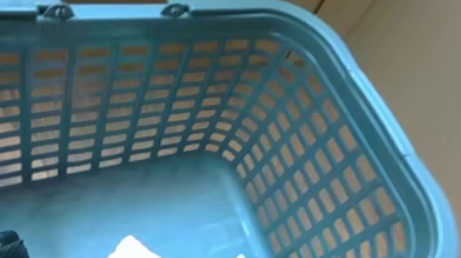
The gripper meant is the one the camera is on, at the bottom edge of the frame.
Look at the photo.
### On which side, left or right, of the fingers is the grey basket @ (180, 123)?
Left.

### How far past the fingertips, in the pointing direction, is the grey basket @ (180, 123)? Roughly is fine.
39 cm.

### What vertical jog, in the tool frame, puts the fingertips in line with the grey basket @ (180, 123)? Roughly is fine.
19 cm down.

